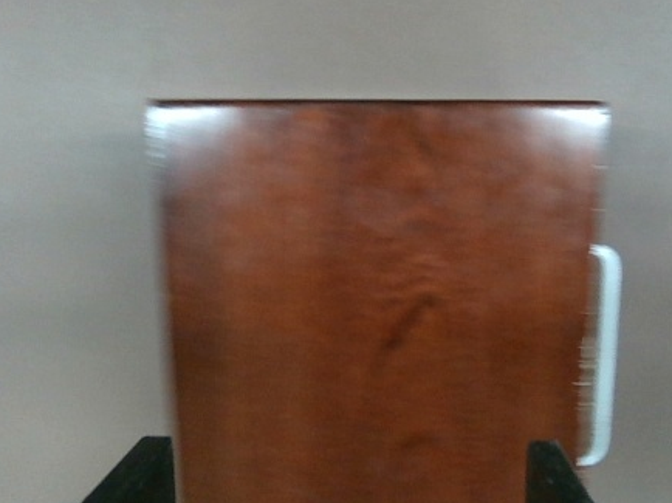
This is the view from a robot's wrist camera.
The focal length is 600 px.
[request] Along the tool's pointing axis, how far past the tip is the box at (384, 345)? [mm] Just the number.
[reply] 196
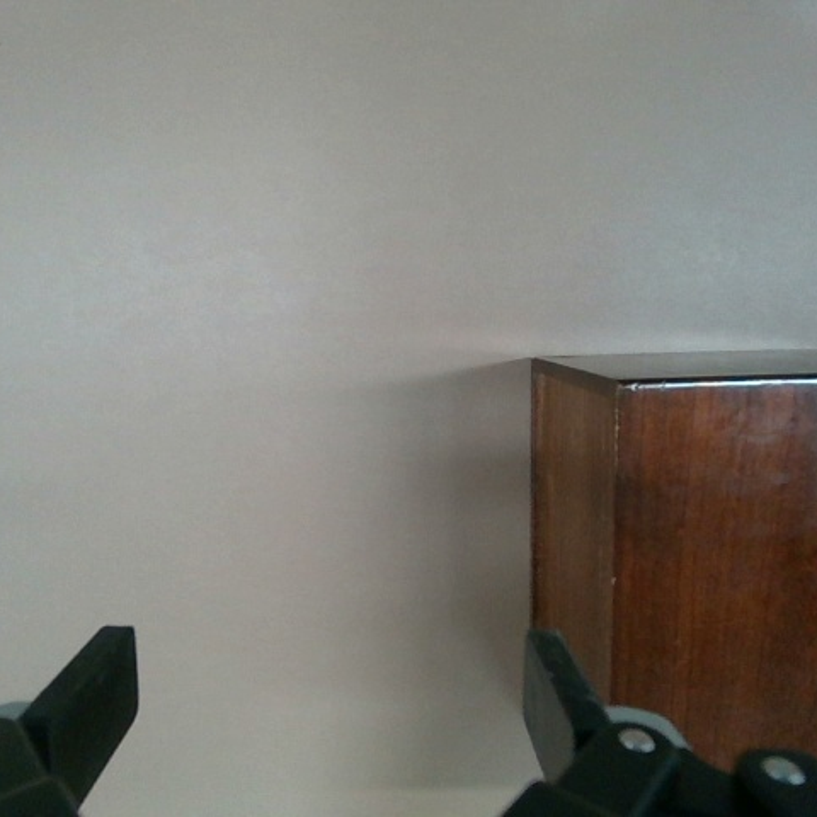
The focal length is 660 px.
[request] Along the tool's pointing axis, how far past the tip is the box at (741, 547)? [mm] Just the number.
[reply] 203
